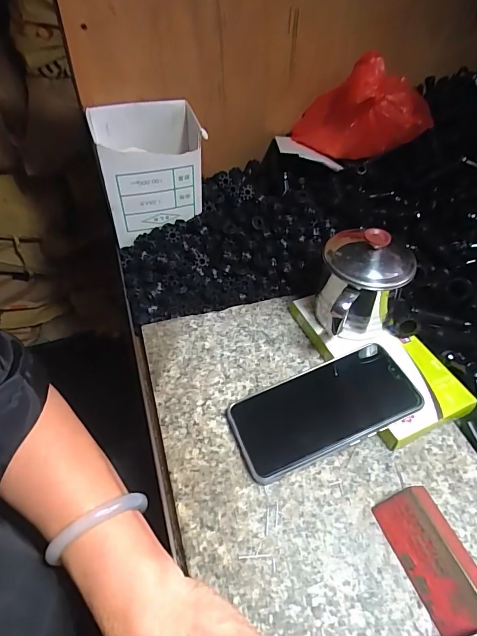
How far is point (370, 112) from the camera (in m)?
0.424
